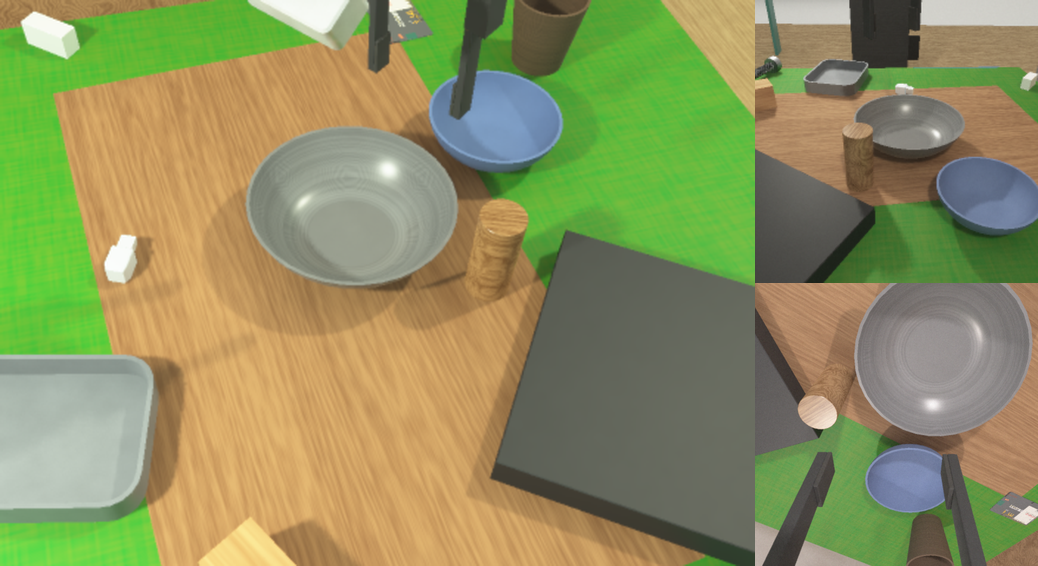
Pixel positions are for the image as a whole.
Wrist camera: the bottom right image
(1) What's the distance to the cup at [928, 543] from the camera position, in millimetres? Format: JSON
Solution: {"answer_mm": 406}
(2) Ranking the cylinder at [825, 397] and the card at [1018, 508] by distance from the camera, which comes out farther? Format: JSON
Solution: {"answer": "card"}
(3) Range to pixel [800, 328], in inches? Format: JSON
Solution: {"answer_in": 11.8}
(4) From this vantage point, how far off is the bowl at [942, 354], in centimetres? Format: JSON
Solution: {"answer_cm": 30.4}
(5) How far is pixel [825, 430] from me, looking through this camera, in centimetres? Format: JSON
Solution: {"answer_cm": 37.4}
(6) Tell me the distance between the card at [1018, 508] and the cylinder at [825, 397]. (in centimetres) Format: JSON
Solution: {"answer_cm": 38.5}
